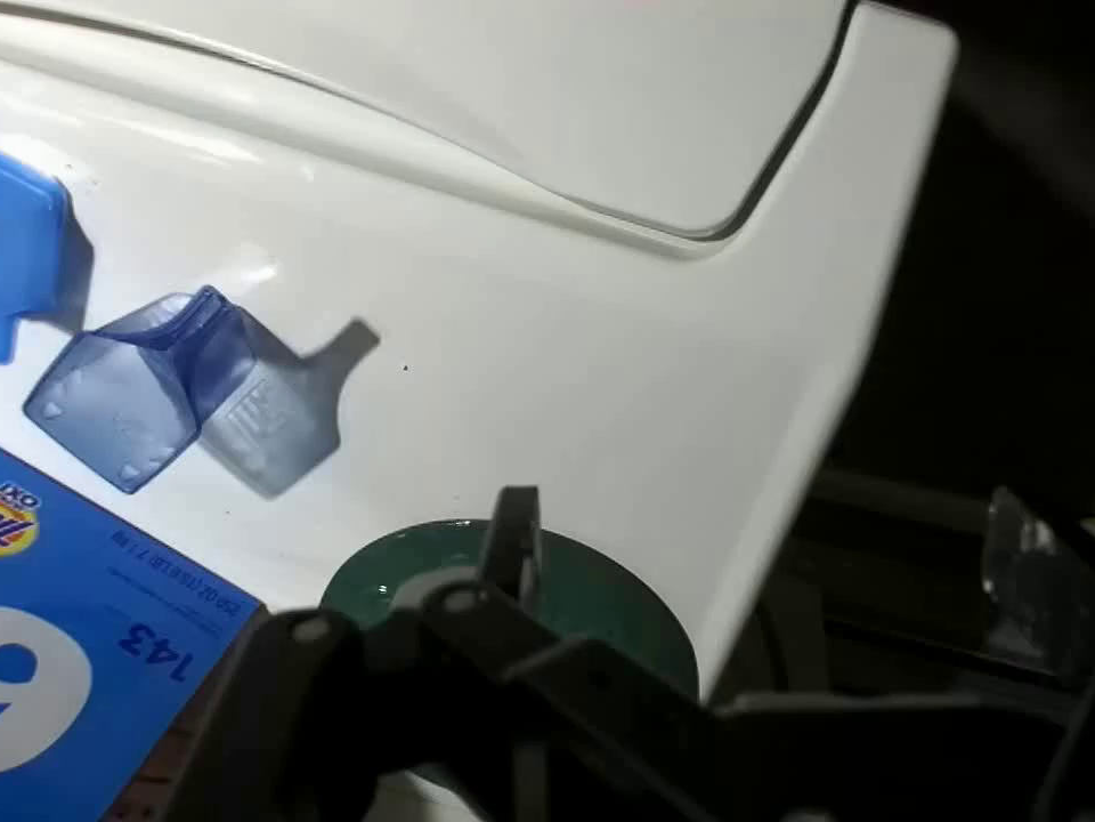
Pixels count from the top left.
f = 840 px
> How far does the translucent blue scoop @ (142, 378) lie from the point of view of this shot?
37.2 cm, roughly.
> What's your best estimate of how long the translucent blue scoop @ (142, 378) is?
I'd guess 10.0 cm.
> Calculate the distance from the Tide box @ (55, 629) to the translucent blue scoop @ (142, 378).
The distance is about 16.7 cm.
